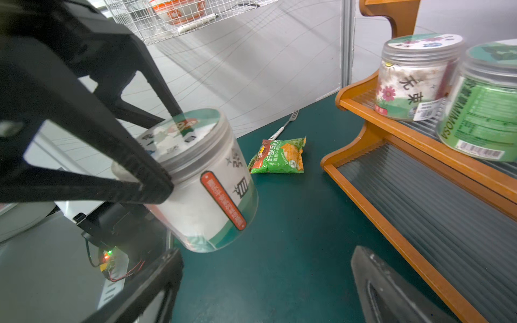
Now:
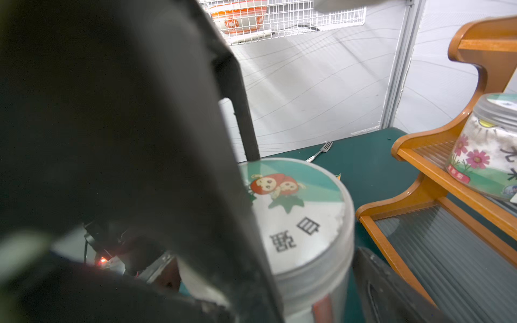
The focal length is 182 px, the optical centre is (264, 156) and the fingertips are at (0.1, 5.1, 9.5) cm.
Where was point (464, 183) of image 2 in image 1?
[385, 115]
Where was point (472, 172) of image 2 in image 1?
[387, 104]
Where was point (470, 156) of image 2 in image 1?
[384, 92]
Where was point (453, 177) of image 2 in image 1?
[378, 113]
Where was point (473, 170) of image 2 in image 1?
[387, 103]
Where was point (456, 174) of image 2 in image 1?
[379, 109]
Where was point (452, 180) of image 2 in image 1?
[378, 116]
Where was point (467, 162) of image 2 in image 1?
[383, 97]
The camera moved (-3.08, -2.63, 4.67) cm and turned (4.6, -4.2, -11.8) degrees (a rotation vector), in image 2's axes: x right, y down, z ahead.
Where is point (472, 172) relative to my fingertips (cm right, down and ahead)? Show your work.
Match in image 1: (387, 104)
Lens distortion: small
Without the rotation = (387, 104) rotated by (-4.6, 4.2, 11.8) degrees = (412, 145)
Parallax in x = 412 - 472 = -60 px
Pixels from centre = 412 - 264 = 148 px
Depth = (focal length * move right - pixels from centre * move ahead) / parallax = (182 * (-3.08) - 148 * 4.67) / (-60) = (-560.56 - 691.16) / (-60) = -1251.72 / (-60) = 20.9 cm
Right of the camera ~ 24.0 cm
Down from the camera ~ 1.7 cm
From the fingertips = (right, down, depth) - fingertips = (24.0, 1.7, 20.9) - (0.1, 5.1, 9.5) = (23.9, -3.4, 11.4) cm
Between the fingers? no
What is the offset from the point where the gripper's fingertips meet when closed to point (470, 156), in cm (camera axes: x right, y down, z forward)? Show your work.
Match in image 1: (384, 92)
Lens distortion: small
Without the rotation = (384, 92) rotated by (-4.6, 4.2, 11.8) degrees = (411, 133)
Parallax in x = 411 - 470 = -59 px
Pixels from centre = 411 - 264 = 147 px
Depth = (focal length * move right - pixels from centre * move ahead) / parallax = (182 * (-3.08) - 147 * 4.67) / (-59) = (-560.56 - 686.49) / (-59) = -1247.05 / (-59) = 21.1 cm
Right of the camera = (x - centre x) * depth / focal length = (470 - 264) * 21.1 / 182 = 23.9 cm
Down from the camera = (y - centre y) * depth / focal length = (156 - 156) * 21.1 / 182 = 0.0 cm
From the fingertips = (right, down, depth) - fingertips = (23.9, 0.0, 21.1) - (0.1, 5.1, 9.5) = (23.8, -5.1, 11.6) cm
Between the fingers? no
